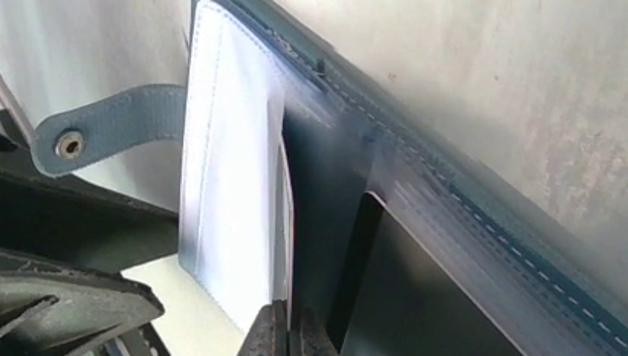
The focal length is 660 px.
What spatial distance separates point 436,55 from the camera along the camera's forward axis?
119 millimetres

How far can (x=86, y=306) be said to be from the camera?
0.214 m

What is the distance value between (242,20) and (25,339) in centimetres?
14.8

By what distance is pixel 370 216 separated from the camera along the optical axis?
0.137 m

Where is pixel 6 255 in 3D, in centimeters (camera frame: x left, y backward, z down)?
(10.0, -21.0, 2.5)

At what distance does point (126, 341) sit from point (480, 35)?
0.330 metres

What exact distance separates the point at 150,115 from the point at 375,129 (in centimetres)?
10.1

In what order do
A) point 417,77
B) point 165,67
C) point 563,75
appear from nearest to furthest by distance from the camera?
1. point 563,75
2. point 417,77
3. point 165,67

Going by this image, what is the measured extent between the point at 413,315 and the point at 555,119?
0.167ft

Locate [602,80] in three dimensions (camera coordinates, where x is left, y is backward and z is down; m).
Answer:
(-0.040, -0.093, -0.013)

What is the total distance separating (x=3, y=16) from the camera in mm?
448

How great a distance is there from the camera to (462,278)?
0.389ft

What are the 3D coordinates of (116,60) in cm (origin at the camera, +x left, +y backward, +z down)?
(8.0, -27.0, -4.7)

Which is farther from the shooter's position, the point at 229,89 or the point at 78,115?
the point at 78,115

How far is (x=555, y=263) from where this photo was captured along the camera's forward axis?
0.104 metres

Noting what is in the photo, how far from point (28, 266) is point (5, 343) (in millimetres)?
44

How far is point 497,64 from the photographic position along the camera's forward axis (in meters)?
0.108

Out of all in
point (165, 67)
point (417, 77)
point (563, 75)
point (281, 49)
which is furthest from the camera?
point (165, 67)

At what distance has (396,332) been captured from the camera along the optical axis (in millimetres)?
138

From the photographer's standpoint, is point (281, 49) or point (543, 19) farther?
point (281, 49)

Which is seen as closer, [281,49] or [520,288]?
[520,288]

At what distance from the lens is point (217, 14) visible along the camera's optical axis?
0.167 metres

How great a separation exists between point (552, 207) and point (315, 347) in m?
0.045
